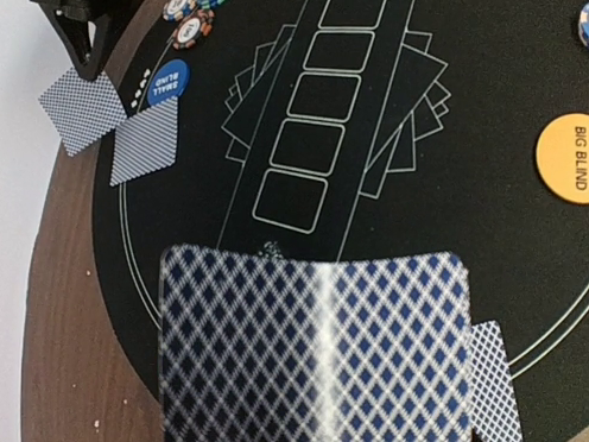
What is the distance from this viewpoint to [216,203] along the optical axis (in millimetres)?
272

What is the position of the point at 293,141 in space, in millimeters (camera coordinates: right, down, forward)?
(-1, -50, 252)

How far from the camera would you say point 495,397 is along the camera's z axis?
16.4 cm

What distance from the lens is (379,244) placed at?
21.1 cm

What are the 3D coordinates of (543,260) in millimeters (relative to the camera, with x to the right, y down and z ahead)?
(120, 20, 168)

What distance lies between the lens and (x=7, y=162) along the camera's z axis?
379mm

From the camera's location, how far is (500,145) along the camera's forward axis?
0.189 m

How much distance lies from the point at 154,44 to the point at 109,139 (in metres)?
0.105

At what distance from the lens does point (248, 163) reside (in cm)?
26.6

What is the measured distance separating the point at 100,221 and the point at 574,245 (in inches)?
14.21

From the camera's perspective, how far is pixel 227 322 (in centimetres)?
6.6

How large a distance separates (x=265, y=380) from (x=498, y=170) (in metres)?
0.174

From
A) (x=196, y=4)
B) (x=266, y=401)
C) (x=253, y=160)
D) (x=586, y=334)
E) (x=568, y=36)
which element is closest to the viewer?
(x=266, y=401)

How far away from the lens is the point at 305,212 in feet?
0.778

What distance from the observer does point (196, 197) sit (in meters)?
0.283

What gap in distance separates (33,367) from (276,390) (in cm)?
44.8

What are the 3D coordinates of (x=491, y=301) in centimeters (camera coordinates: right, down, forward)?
(9.6, 4.0, 17.7)

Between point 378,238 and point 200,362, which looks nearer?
point 200,362

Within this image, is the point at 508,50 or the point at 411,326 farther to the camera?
the point at 508,50

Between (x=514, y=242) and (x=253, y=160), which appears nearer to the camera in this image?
(x=514, y=242)

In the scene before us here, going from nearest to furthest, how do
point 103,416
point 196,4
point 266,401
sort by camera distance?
point 266,401 → point 103,416 → point 196,4

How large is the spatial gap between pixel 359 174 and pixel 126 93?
26.9cm

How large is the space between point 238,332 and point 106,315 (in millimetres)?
299
